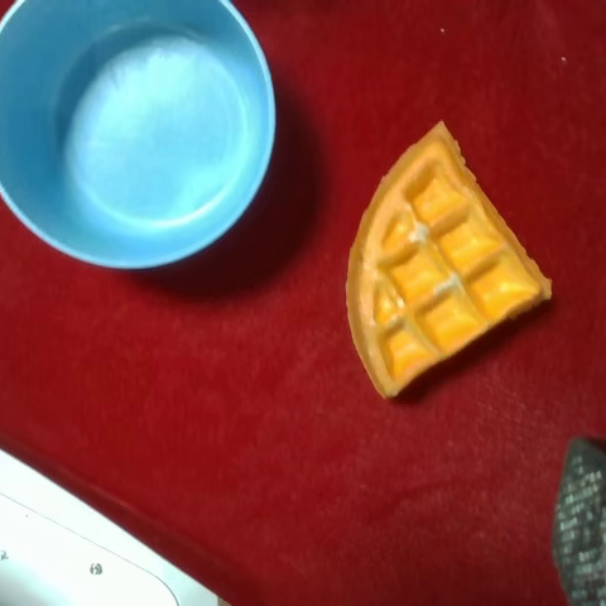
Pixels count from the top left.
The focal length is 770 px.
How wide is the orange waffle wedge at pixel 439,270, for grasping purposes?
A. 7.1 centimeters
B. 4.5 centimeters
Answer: A.
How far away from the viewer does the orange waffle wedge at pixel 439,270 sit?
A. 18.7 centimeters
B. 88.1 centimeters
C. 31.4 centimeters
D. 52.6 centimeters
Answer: C.
